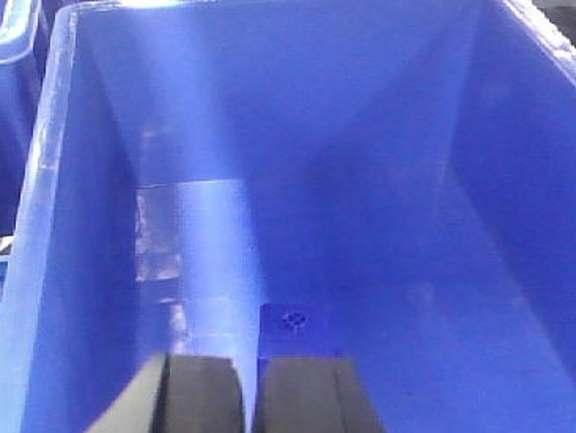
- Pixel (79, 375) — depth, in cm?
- 40.3 cm
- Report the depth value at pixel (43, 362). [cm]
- 33.0 cm
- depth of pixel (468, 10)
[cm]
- 64.3 cm
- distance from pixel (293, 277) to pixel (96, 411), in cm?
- 21.5 cm
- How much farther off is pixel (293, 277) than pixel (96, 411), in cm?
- 17.2 cm
